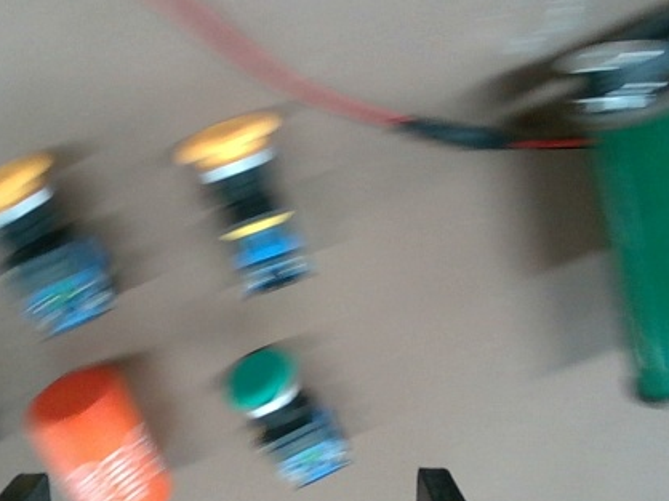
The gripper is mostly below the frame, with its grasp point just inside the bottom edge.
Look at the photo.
Compute the distance from the fingertips to the green cap at column 266, row 372.
0.166 m, roughly.

Compute the distance from the fingertips to the orange cylinder.
0.168 m, roughly.

